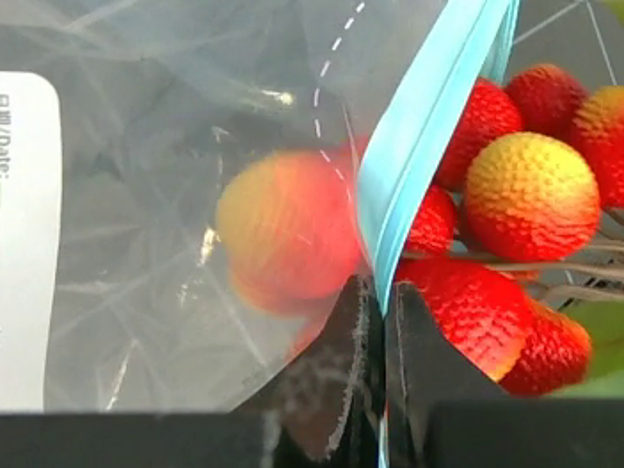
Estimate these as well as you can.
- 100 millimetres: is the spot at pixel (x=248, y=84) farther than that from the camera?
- Yes.
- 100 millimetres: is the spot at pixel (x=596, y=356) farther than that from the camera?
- Yes.
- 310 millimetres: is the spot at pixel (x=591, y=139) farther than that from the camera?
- No.
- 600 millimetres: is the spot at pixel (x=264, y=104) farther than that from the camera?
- No.
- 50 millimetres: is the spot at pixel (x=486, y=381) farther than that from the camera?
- Yes.
